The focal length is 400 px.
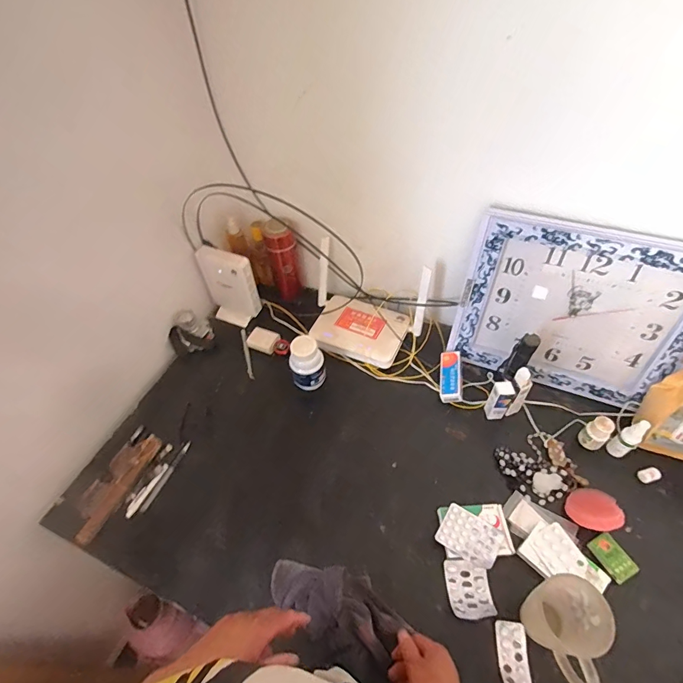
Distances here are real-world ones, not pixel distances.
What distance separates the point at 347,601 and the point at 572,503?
1.272ft

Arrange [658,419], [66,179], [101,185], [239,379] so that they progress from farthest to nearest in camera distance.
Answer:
[239,379], [658,419], [101,185], [66,179]

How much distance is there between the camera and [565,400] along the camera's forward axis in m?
0.79

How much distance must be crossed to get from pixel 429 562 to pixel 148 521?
47.2cm

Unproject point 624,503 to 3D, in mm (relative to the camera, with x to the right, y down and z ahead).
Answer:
(461, 265, 648)

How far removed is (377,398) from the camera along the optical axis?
796mm

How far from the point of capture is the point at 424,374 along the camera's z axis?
81.9 centimetres

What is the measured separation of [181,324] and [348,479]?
490mm

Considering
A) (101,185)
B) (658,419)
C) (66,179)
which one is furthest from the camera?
(658,419)

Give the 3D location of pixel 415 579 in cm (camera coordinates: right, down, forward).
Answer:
(11.1, 35.6, 59.4)

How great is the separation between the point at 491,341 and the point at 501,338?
0.02m

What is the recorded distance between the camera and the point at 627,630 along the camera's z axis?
1.783 feet

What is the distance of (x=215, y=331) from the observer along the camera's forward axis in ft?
3.02

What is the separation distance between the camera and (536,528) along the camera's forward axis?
61.6cm

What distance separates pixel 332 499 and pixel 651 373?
0.60m

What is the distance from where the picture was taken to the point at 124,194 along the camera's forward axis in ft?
2.10

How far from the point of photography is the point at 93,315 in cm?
72.3

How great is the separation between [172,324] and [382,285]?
1.585 feet

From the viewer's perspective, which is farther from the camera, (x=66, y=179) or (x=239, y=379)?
(x=239, y=379)

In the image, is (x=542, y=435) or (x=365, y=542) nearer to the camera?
(x=365, y=542)

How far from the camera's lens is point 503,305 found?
750 millimetres

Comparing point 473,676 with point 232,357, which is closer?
point 473,676

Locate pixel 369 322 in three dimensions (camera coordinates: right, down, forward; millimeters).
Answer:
(61, -42, 860)
